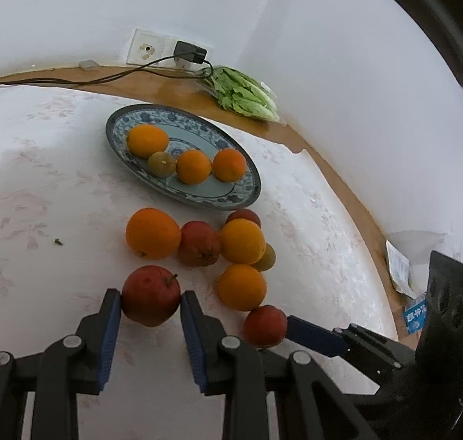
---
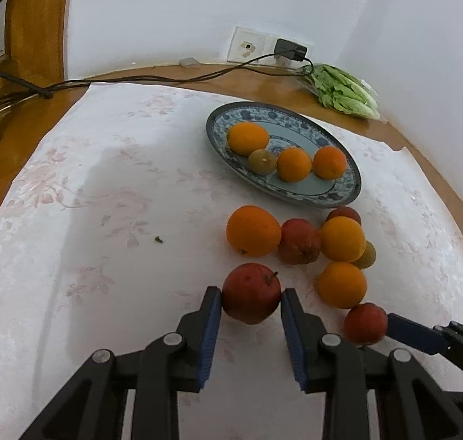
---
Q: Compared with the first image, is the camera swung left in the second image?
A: yes
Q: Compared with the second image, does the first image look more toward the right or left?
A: right
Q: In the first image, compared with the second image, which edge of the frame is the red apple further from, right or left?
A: right
